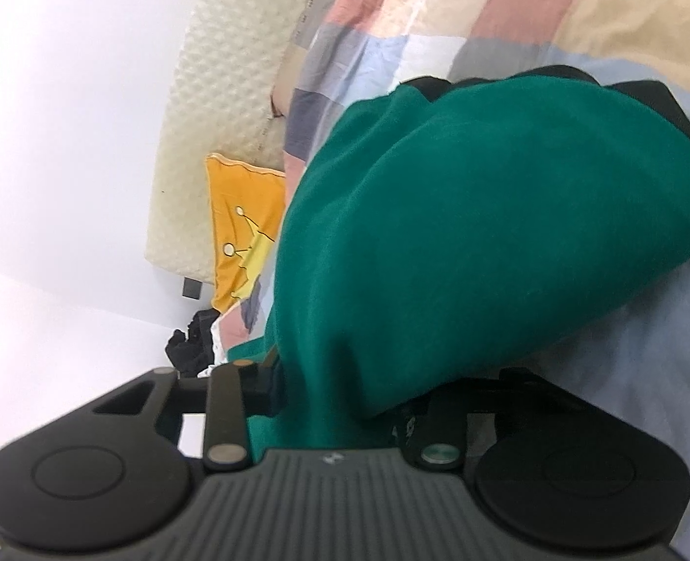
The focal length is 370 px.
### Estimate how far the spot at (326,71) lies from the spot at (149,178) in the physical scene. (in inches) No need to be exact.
Approximately 36 inches.

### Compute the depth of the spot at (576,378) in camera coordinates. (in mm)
Approximately 132 millimetres.

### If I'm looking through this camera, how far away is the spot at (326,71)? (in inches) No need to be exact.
Approximately 28 inches.

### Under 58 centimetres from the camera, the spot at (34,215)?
No.

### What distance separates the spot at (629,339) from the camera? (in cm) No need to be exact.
Approximately 11 centimetres.

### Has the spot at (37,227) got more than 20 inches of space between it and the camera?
Yes.

